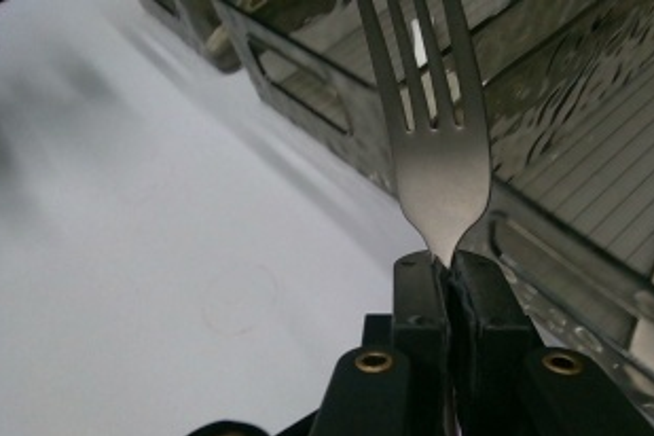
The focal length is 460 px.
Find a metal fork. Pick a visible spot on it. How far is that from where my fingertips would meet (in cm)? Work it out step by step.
Where the fingertips would meet: at (431, 280), depth ≈ 11.2 cm
Metal fork: at (441, 142), depth ≈ 11.6 cm
Forward = object depth - fingertip depth = 11.6 - 11.2 = 0.4 cm
Right of the fingertips ≈ 0.3 cm
Down from the fingertips ≈ -3.5 cm
Distance = √(forward² + right² + down²) = √(0.4² + 0.3² + (-3.5)²) = 3.5 cm
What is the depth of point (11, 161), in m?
0.321
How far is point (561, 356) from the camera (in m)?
0.071
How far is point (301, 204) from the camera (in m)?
0.257
